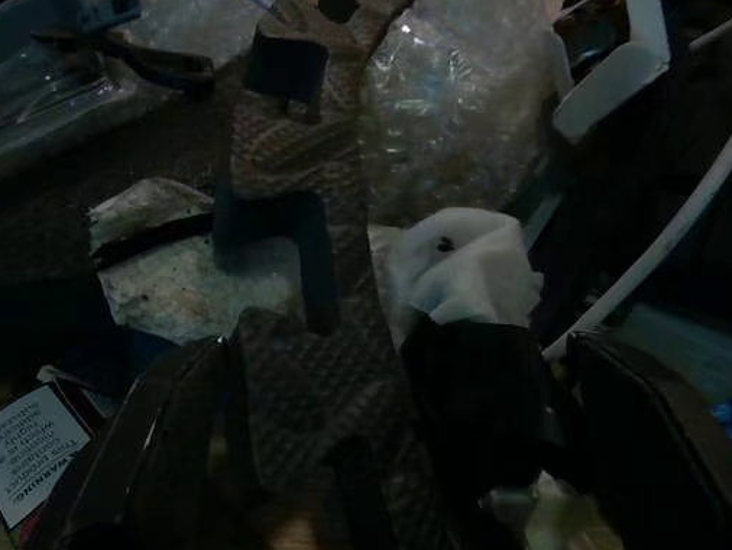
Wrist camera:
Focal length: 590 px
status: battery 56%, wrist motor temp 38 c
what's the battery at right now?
it's at 56%
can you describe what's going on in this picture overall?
it's a dim, cluttered pile of odds and ends seen from close up, with dark gripper parts at the bottom edge. a long textured brownish piece with notches cut in it runs down the middle, surrounded by clear crinkly plastic, something white and crumpled, and a pale cable. there's also a printed label on the left.
How far is the crumpled white tissue at (465, 264) located from point (549, 164)? Tell me briefly.
Looks like 0.100 m.
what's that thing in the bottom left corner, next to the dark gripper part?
it's a piece of packaging with a printed warning label about nicotine.
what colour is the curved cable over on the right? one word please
white
